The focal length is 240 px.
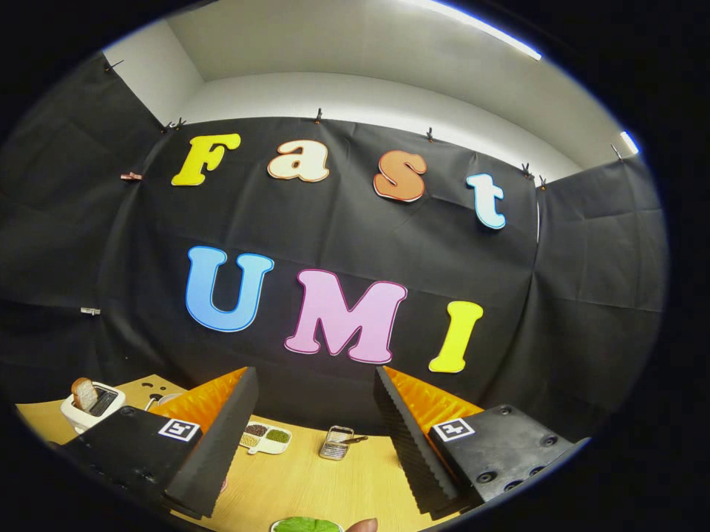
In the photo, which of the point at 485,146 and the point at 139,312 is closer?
the point at 139,312

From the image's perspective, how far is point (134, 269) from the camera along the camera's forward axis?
2.350 ft

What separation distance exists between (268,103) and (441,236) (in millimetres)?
1165

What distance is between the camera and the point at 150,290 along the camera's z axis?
2.324 feet

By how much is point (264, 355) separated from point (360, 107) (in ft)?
4.297

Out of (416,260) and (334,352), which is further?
(416,260)

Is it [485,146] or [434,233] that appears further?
[485,146]

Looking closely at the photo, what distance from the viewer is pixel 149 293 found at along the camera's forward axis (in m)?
0.706

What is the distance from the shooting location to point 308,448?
1.669 ft

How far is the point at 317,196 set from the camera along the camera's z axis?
791mm

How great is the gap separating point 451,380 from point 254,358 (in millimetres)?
689

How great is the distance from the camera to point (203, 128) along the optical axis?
2.808 feet

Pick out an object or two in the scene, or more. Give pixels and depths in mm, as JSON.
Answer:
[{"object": "sectioned dish", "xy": [265, 437], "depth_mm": 503}]

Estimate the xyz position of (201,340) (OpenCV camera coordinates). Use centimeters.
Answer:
(-53.1, 30.2, 68.8)

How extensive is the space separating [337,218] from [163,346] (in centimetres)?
87.6

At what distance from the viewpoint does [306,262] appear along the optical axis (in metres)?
0.750

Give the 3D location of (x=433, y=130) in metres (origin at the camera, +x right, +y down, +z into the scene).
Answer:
(0.398, -0.742, 0.948)

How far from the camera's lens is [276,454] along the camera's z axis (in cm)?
43.7
